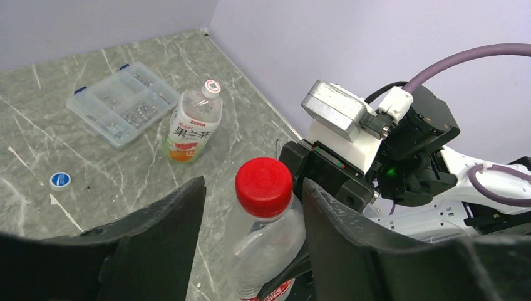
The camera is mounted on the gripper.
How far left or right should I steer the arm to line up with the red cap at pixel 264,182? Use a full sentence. To line the gripper up with the red cap at pixel 264,182, it needs to move 0.6 cm to the right.
